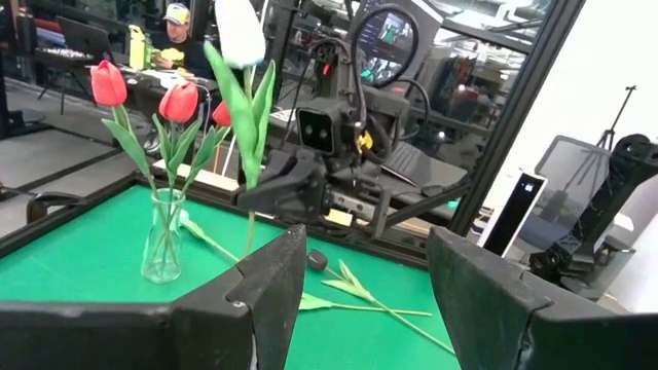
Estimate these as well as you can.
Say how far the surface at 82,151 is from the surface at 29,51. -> approximately 0.88 m
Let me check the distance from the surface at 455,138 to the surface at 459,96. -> approximately 0.45 m
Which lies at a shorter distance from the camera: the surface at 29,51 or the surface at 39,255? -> the surface at 39,255
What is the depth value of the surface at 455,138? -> approximately 3.64 m
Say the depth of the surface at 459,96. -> approximately 3.49 m
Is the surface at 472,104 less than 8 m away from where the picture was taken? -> yes
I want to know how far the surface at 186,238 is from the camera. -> approximately 0.63 m
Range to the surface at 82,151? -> approximately 2.48 m
